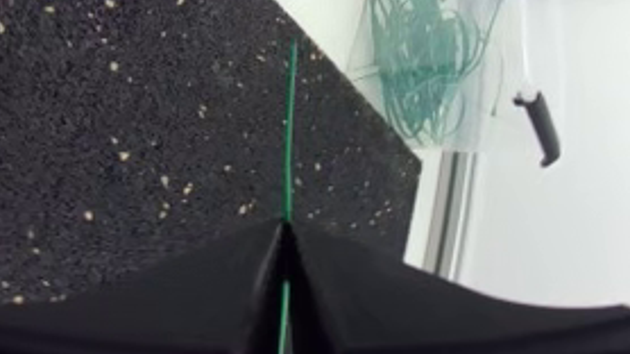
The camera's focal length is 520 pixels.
[INFO] the spot at (268, 100) vs the spot at (37, 39) depth delta: 14.5 cm
[INFO] the spot at (12, 248) distance to camera: 21.8 cm
[INFO] camera-to-spot at (189, 216) distance: 31.0 cm
